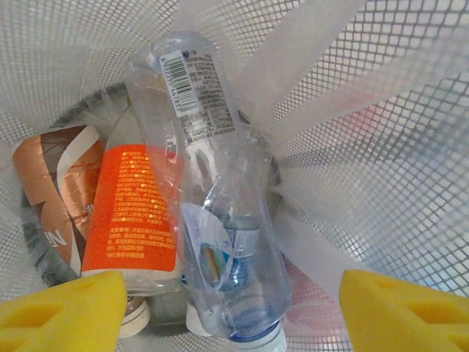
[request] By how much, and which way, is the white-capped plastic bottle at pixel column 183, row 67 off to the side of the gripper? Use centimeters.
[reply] 2.4 to the left
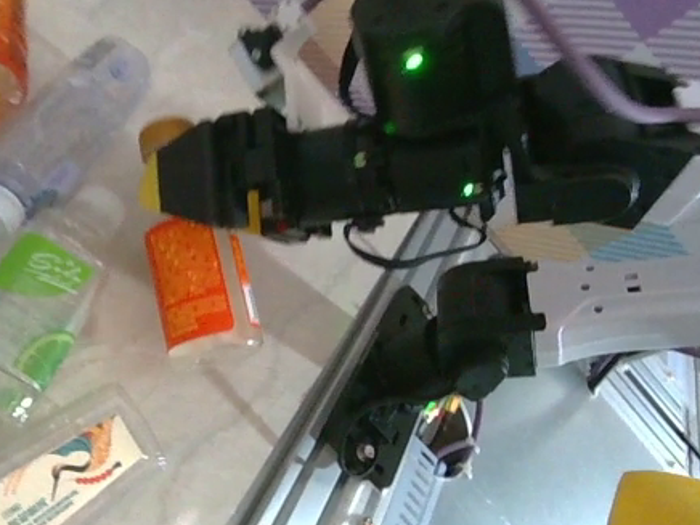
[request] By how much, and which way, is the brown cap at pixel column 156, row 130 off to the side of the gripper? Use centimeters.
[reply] 8.3 to the left
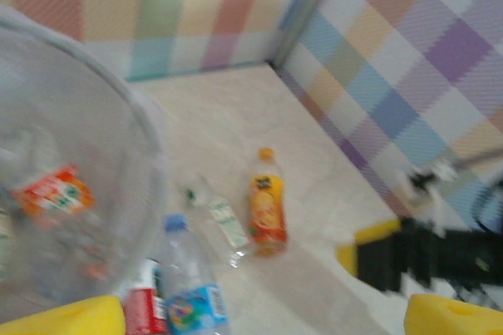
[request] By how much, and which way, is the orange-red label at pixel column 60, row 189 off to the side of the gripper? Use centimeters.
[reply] 17.5 to the left
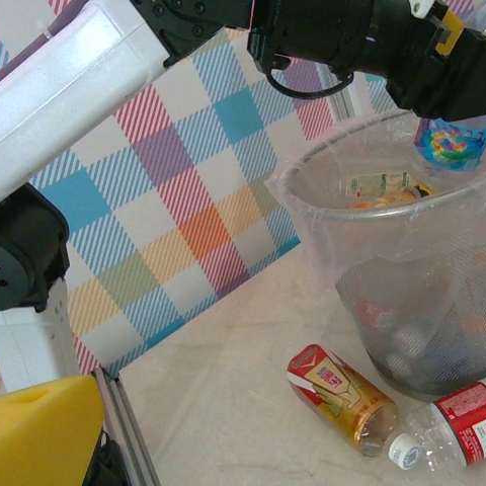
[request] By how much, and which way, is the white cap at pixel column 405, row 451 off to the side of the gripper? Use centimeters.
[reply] 10.8 to the right
